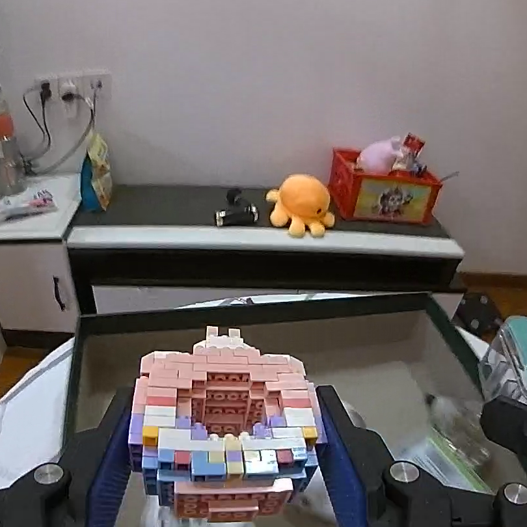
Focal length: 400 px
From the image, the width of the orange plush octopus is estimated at 16.3 cm.
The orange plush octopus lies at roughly 105.0 cm from the camera.
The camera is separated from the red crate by 113.8 cm.
